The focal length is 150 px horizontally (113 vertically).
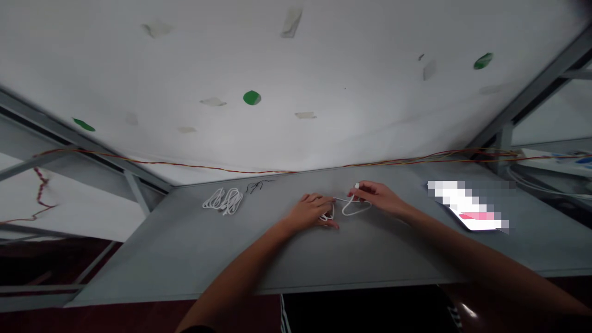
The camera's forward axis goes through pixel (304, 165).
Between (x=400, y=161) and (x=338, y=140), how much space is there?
0.264 metres

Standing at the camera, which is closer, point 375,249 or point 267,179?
point 375,249

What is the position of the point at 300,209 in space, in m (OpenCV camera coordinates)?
(-0.009, 0.144, 0.362)

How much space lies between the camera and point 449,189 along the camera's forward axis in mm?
511

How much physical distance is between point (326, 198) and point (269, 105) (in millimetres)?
358

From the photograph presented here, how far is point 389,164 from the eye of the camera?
0.530 m

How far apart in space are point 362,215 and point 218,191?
1.578 feet

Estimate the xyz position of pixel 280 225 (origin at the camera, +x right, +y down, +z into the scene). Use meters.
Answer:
(-0.055, 0.187, 0.344)

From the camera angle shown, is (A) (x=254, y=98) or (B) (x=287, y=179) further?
(B) (x=287, y=179)

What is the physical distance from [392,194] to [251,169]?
0.434m

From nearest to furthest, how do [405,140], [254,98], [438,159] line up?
[254,98] < [405,140] < [438,159]

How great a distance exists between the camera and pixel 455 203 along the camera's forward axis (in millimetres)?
485

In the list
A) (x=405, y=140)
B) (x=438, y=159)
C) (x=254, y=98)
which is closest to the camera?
(x=254, y=98)

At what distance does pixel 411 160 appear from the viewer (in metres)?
0.519

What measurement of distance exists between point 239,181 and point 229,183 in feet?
0.138

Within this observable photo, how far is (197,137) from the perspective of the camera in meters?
0.415

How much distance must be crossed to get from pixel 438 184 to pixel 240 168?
2.405 ft

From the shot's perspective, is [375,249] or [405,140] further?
[405,140]

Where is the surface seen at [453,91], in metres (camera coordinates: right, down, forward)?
(0.341, -0.223, 0.338)

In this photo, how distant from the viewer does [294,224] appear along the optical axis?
34.5 centimetres

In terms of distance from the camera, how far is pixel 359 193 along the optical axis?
1.158ft

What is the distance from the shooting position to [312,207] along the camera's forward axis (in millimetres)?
363

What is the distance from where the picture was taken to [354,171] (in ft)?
1.756
